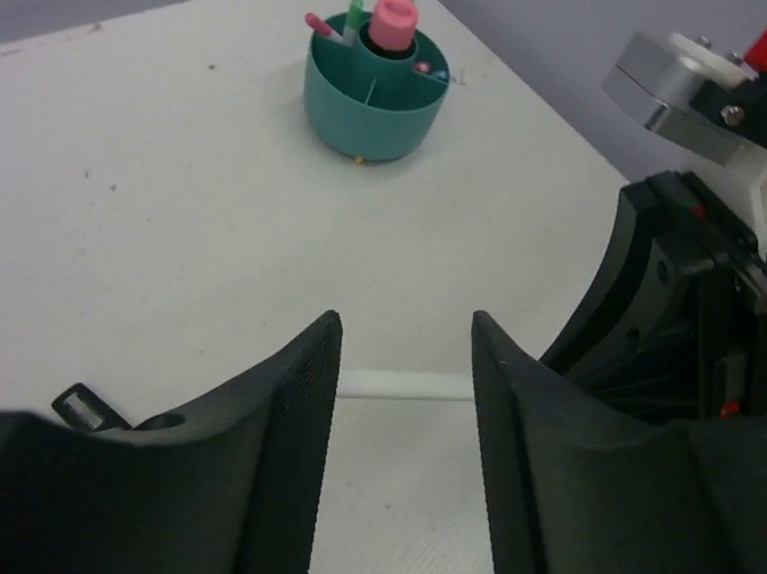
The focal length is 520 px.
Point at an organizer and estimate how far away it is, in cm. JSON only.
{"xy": [372, 108], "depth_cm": 49.3}
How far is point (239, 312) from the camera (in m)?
0.454
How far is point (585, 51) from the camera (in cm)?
70.1
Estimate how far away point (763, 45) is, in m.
0.144
